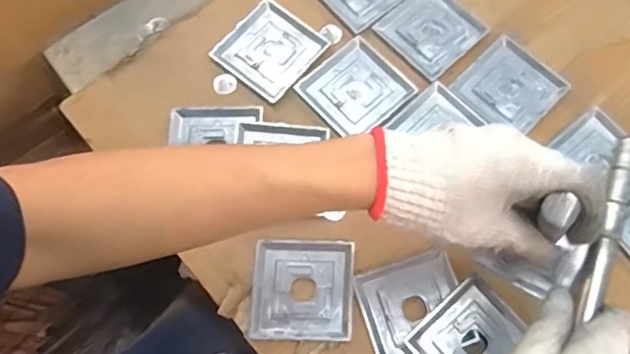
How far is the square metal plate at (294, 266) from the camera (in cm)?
48.9
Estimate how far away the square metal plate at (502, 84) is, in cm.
54.9
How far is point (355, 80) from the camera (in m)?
0.545
